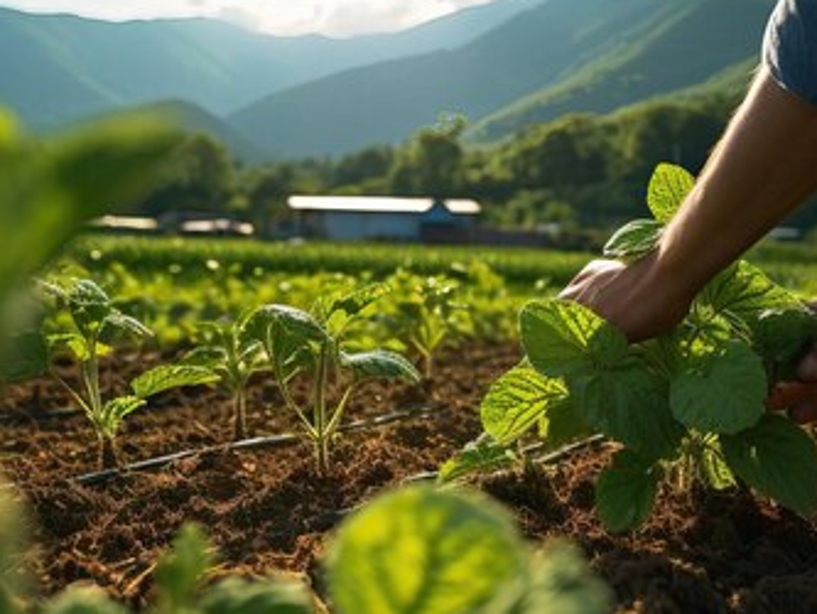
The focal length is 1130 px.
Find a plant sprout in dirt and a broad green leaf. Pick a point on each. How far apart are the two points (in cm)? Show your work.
Plant sprout in dirt: pixel (663, 386), depth ~ 83.9 cm
Broad green leaf: pixel (38, 182), depth ~ 34.9 cm
Difference across the image ~ 31.9 cm
Depth difference = 83.9 - 34.9 = 49.0 cm
Straight-line distance = sqrt(difference across the image**2 + depth difference**2) = sqrt(31.9**2 + 49.0**2) = 58.5 cm
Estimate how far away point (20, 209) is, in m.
0.348
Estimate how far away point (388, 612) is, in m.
0.442
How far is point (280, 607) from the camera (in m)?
0.466
